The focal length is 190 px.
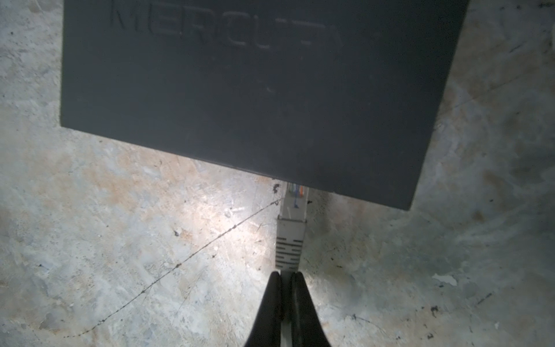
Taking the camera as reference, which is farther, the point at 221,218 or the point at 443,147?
the point at 221,218

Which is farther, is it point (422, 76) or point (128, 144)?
point (128, 144)

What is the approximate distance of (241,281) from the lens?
0.12m

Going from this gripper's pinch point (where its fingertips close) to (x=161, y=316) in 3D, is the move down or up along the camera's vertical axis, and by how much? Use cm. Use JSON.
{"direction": "down", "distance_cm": 3.8}

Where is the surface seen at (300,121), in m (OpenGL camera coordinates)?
(0.006, 0.018, -0.076)

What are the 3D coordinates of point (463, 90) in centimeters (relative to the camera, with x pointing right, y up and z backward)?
(7.9, 3.4, -8.7)

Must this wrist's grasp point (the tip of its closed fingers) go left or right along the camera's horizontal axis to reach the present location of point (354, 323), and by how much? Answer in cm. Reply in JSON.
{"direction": "right", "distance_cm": 3.9}

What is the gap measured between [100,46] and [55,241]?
13.2 cm

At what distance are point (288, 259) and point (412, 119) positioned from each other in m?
0.07

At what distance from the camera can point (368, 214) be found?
0.327ft

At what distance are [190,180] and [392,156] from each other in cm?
10.3

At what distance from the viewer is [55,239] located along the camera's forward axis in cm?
13.3

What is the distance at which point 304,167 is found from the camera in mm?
78

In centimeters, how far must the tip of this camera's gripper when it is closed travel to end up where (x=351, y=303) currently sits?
4.2

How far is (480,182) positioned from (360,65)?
78 millimetres

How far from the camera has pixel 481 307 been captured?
9.6 cm

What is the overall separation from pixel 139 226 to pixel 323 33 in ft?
0.46

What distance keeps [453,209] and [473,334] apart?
6.2 cm

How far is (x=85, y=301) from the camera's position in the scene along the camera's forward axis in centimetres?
13.6

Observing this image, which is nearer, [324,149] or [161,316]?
[324,149]

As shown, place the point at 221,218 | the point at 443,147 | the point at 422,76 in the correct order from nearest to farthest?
1. the point at 422,76
2. the point at 443,147
3. the point at 221,218

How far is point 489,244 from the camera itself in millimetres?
93

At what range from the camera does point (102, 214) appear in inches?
4.93

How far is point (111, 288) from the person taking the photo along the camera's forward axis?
13.1 centimetres

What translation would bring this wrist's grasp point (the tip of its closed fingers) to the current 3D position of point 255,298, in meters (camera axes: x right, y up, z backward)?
(-0.016, -0.020, -0.020)

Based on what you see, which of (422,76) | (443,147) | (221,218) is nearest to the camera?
(422,76)

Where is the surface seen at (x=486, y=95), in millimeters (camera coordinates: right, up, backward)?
(89, 31, -86)
